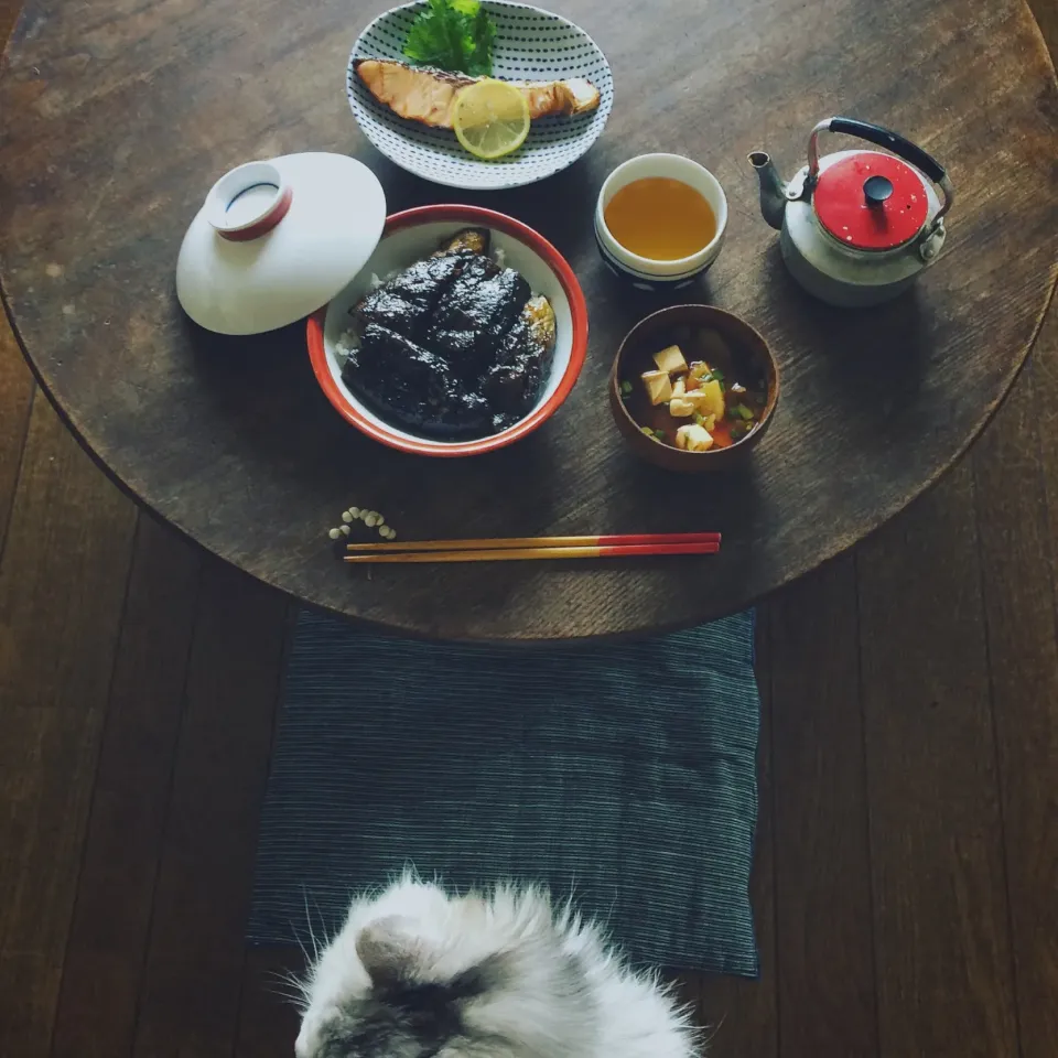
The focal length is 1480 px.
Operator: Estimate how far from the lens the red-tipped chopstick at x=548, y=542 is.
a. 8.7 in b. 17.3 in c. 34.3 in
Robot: c.
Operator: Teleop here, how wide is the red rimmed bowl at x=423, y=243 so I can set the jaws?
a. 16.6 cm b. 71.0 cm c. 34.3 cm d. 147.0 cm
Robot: a.
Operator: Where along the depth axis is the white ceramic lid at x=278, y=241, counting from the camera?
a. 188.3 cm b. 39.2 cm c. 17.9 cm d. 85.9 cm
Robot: d.
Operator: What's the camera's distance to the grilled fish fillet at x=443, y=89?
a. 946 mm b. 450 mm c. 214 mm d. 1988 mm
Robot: a.
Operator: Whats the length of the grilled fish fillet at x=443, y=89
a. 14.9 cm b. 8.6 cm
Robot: a.
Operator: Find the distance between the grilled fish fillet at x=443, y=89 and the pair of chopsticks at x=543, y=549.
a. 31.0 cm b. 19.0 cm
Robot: a.
